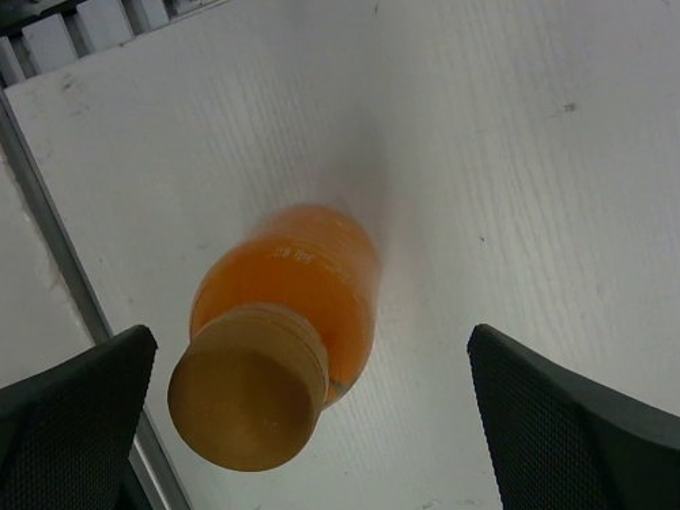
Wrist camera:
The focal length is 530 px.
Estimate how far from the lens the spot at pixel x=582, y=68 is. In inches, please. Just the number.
8.3

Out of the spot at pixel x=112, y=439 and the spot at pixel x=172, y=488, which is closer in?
spot at pixel x=112, y=439

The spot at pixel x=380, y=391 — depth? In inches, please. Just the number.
10.1

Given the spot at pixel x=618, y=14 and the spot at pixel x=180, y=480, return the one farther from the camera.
spot at pixel x=180, y=480

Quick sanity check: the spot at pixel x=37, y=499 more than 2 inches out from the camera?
Yes

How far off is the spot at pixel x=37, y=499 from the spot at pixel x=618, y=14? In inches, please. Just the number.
9.4

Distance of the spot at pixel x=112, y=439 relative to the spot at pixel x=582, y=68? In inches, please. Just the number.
8.3

